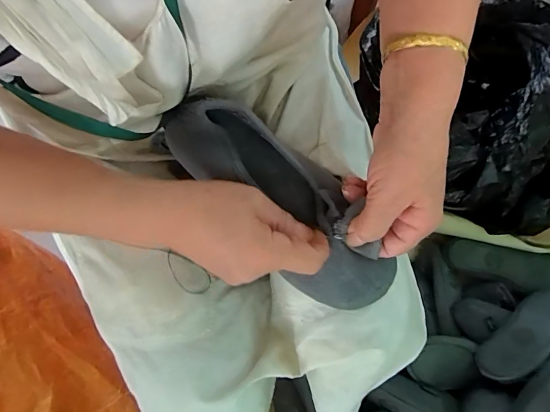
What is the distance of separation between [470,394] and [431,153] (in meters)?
0.593

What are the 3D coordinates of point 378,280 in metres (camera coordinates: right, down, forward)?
(0.085, 0.061, 0.314)

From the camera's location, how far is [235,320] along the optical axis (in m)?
0.371

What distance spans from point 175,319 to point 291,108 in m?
0.224

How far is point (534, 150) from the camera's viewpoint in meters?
0.549

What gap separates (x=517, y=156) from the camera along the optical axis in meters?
0.555

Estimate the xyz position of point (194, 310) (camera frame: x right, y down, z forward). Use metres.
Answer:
(-0.070, 0.092, 0.343)

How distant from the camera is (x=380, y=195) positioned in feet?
0.866

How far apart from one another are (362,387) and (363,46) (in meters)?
0.441

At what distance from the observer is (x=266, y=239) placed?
27.5 cm

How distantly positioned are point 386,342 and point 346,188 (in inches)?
5.50

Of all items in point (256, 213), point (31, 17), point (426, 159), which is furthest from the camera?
point (256, 213)

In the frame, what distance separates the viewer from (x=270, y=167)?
35.5cm

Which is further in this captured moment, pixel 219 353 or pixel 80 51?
pixel 219 353

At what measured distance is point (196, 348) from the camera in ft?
1.106

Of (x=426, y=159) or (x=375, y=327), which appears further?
(x=375, y=327)

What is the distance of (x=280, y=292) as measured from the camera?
383 millimetres

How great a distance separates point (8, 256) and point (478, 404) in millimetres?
781

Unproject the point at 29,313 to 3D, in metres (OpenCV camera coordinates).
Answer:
(-0.326, 0.143, 0.534)

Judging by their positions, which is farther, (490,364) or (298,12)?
(490,364)

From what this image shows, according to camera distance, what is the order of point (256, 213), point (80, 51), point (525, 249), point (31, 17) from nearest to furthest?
point (31, 17) < point (80, 51) < point (256, 213) < point (525, 249)

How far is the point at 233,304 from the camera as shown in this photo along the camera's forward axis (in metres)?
0.377

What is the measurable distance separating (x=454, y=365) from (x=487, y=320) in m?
0.097
